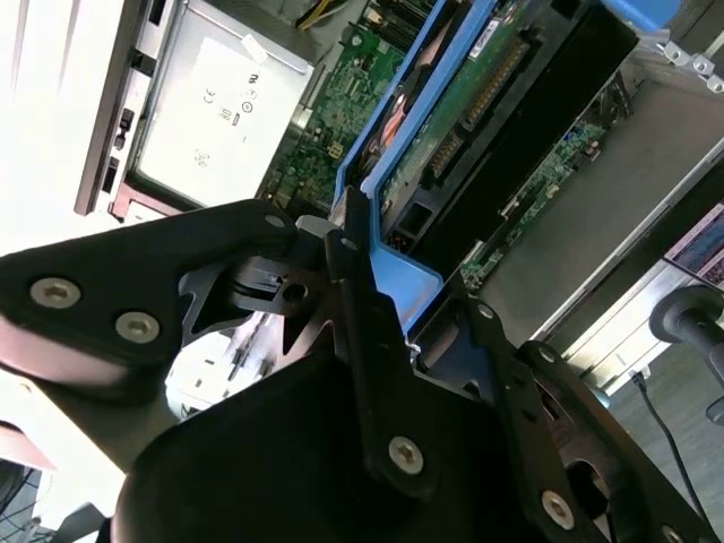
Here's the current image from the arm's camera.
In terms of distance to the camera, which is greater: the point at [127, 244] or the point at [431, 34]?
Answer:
The point at [431, 34].
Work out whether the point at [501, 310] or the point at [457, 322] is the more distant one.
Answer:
The point at [501, 310].
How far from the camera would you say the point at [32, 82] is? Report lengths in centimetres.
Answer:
Roughly 25.9 centimetres.
